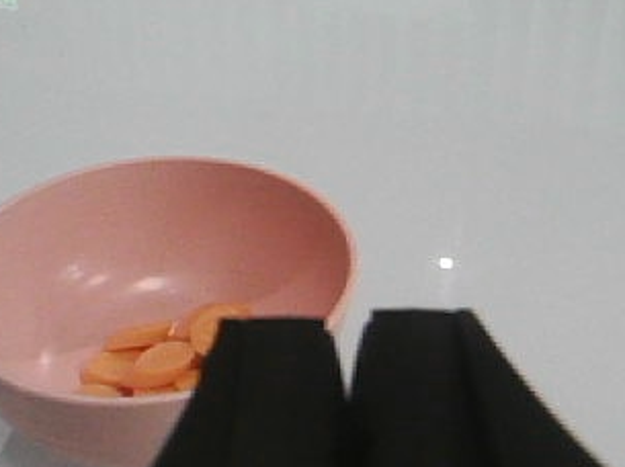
(1) how far away is the pink bowl @ (46, 263) from the camera in this shot
(a) 37.8 centimetres
(b) 140.6 centimetres
(c) 271.5 centimetres
(d) 72.9 centimetres
Solution: a
(2) Let me know how far beyond the point at (220, 414) the point at (113, 347) sits along the viewing direction.
(a) 107.6 centimetres
(b) 54.5 centimetres
(c) 212.7 centimetres
(d) 27.6 centimetres
Solution: d
(3) Which is farther away in this picture, the ham @ (162, 361) or the point at (347, 105)?
(a) the ham @ (162, 361)
(b) the point at (347, 105)
Solution: b
(4) Please tell me the depth of the point at (314, 345) as seen from the camera.
(a) 11.0 centimetres
(b) 22.1 centimetres
Solution: a
